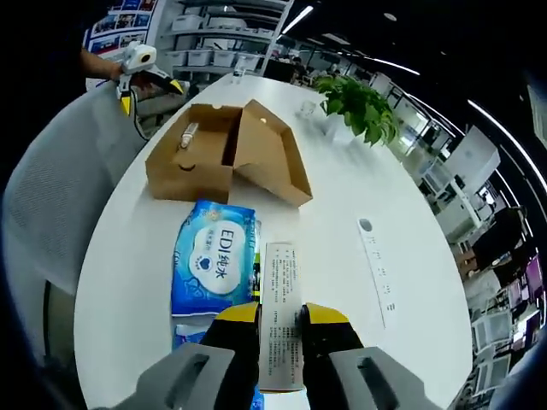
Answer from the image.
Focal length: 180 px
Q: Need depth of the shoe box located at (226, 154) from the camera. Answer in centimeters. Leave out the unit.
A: 41.6
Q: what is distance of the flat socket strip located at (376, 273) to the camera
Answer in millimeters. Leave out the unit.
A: 346
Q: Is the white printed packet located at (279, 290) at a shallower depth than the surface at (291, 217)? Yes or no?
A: Yes
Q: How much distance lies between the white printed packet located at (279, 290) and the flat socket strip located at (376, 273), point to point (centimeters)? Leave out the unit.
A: 31.8
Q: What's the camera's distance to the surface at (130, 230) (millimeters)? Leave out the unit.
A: 232
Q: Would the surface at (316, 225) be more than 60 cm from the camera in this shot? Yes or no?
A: No
